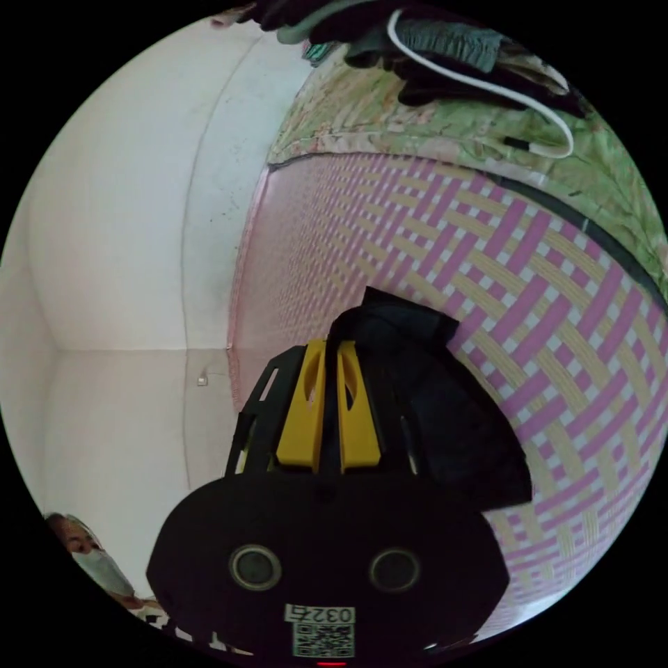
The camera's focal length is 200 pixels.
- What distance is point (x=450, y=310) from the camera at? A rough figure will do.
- 0.15 meters
